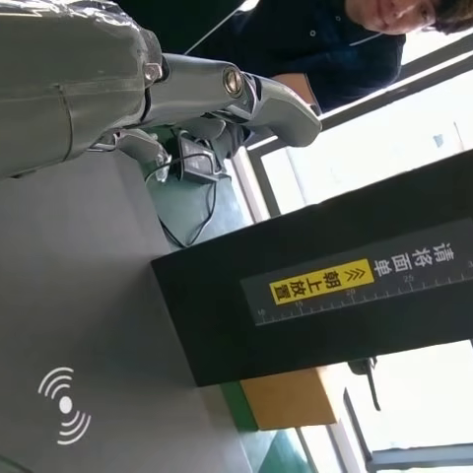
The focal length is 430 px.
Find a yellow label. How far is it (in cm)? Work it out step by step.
Pixel: (351, 275)
Opposite edges: (272, 294), (370, 270)
Size in pixels = √((370 - 272)² + (294 - 270)²) = 101 px
Physical size ≈ 8.8 cm
Distance = focal length · physical size / size in pixels = 430 · 8.8 / 101 = 37.5 cm
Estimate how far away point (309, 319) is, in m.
0.378
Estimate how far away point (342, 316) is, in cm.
36.6
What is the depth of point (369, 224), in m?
0.346
